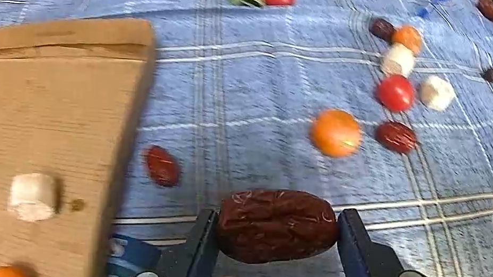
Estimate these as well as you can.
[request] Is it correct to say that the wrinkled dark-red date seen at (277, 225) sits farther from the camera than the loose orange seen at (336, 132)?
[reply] No
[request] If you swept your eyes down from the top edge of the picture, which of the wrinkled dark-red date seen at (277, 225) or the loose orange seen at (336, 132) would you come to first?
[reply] The loose orange
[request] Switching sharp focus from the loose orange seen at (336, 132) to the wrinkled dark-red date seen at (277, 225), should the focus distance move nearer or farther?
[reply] Nearer
